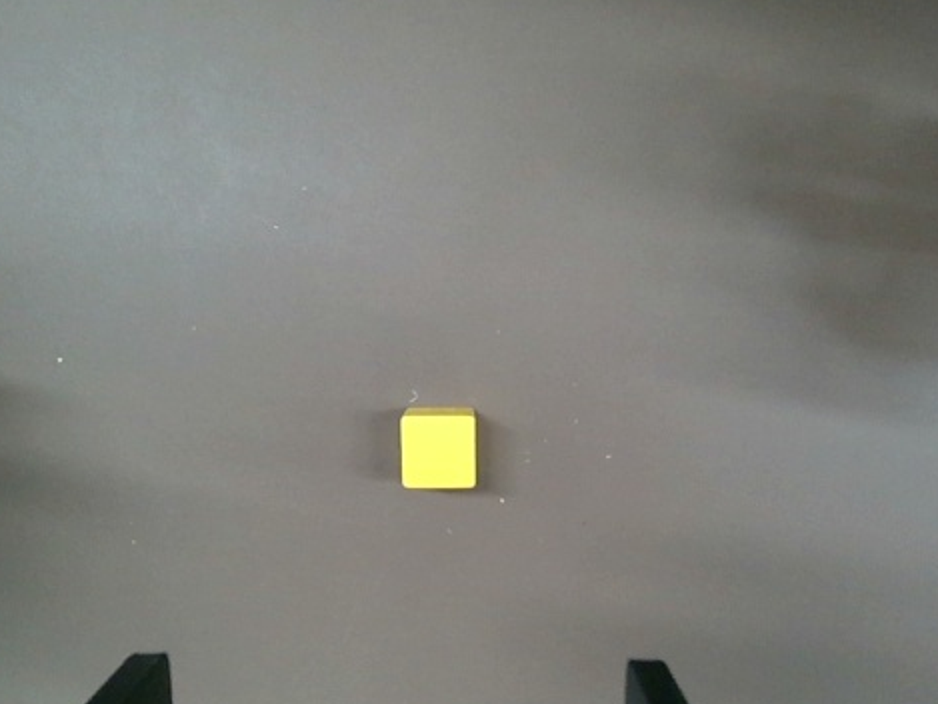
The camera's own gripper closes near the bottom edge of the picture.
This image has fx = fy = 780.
* **tool tip to the yellow block:** 353 mm
